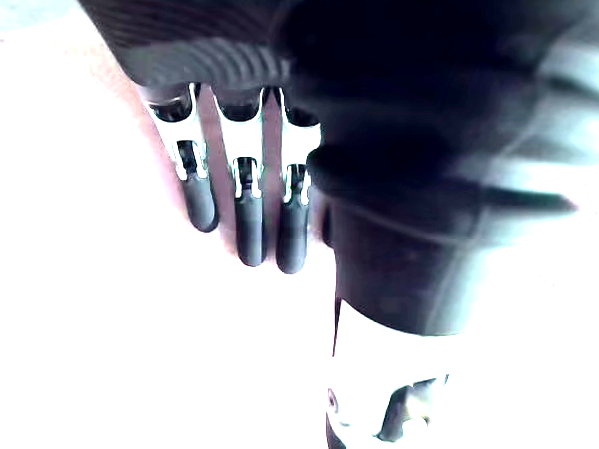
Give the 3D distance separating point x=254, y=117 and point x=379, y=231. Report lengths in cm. 7.5
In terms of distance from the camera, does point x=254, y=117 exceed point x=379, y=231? yep
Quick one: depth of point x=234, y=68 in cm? 6.7
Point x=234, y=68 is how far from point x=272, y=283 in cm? 10.7
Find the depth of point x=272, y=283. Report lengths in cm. 15.4
